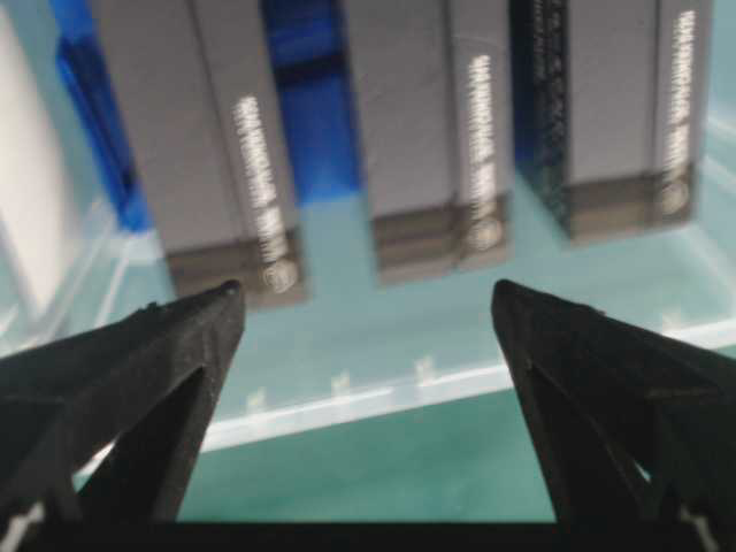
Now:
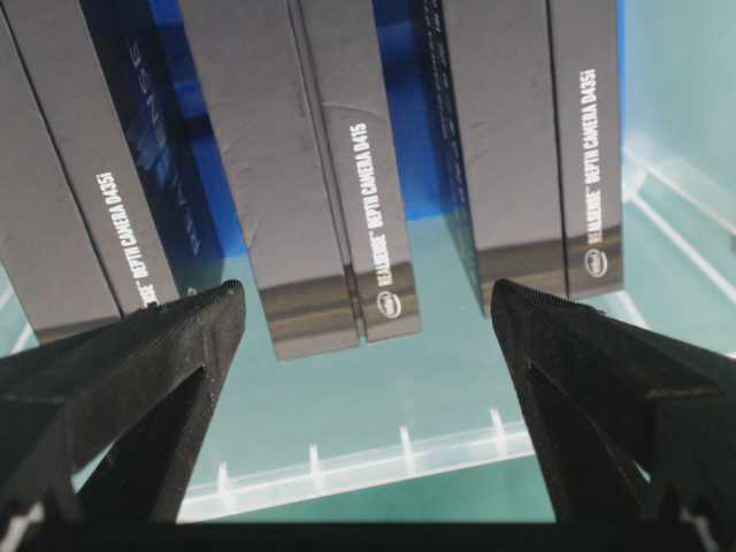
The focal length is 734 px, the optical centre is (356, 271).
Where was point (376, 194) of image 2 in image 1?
[491, 123]
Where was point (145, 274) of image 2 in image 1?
[274, 196]
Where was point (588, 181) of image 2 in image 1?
[678, 115]
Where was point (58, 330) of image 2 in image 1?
[186, 254]
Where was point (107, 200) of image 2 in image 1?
[248, 124]
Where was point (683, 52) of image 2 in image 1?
out of view
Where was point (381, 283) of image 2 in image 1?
[485, 210]
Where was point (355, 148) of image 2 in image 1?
[477, 79]
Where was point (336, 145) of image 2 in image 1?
[459, 76]
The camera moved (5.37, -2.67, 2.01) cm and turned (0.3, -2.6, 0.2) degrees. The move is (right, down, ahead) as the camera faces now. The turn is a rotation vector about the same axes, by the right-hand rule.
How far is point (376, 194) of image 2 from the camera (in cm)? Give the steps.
Match in image 1: (491, 123)
Lens distortion: small
Without the rotation = (491, 123) rotated by (-0.3, 2.6, -0.2) degrees = (525, 125)
Disparity in x = 525 − 376 = 149 px
Pixels from centre = 525 − 356 = 169 px
Depth = (focal length × move right − pixels from centre × move ahead) ÷ disparity = (734 × 5.37 − 169 × 2.01) ÷ 149 = (3941.58 − 339.69) ÷ 149 = 3601.89 ÷ 149 = 24.2 cm
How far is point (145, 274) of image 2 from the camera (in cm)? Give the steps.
Match in image 1: (274, 196)
Lens distortion: small
Without the rotation = (274, 196) rotated by (-0.3, 2.6, -0.2) degrees = (307, 200)
Disparity in x = 307 − 145 = 162 px
Pixels from centre = 307 − 356 = -49 px
Depth = (focal length × move right − pixels from centre × move ahead) ÷ disparity = (734 × 5.37 − (-49) × 2.01) ÷ 162 = (3941.58 − (-98.49)) ÷ 162 = 4040.07 ÷ 162 = 24.9 cm
